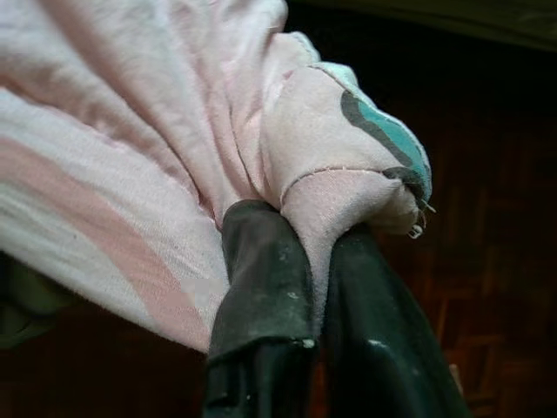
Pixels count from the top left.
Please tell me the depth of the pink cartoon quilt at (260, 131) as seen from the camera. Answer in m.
Looks like 0.102m.
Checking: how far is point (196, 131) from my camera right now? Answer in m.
Depth: 0.108m.
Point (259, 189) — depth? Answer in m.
The camera is 0.095m from point (259, 189).
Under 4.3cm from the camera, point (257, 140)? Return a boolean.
False
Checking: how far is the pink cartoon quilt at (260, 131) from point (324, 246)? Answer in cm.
I'd say 5.0cm.
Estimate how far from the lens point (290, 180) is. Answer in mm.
It's 78mm away.
